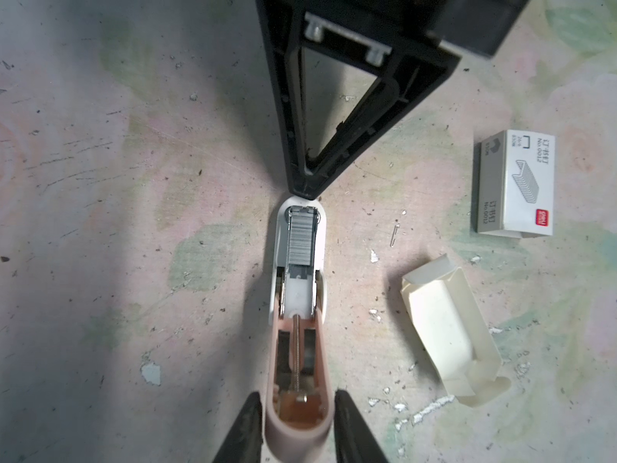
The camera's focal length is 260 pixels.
the surface at 304,29-the surface at 573,374 closer to camera: surface at 304,29
range to the surface at 130,234 (m): 0.140
depth of the surface at 71,139 (m): 0.143
